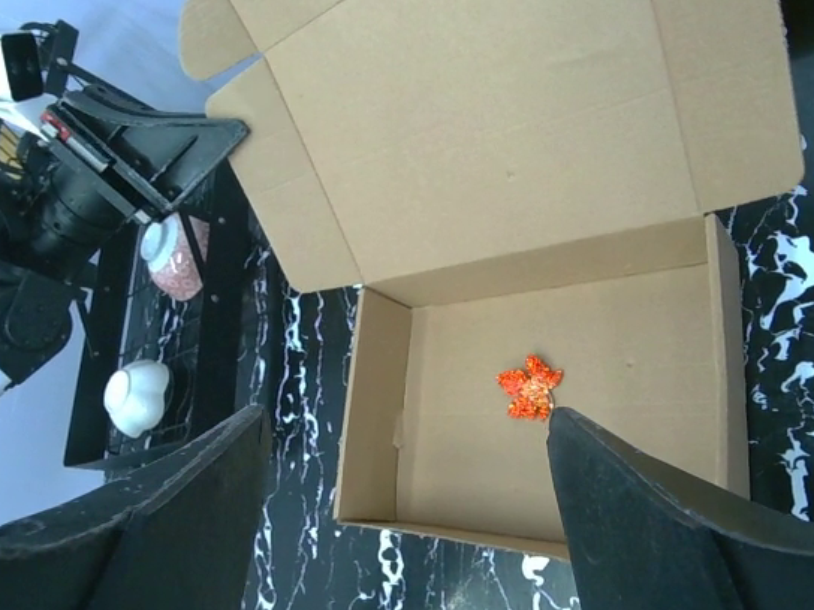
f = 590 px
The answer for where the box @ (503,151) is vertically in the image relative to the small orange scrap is up.
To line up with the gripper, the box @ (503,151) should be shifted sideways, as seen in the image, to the left.
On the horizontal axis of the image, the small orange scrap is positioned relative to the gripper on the right.
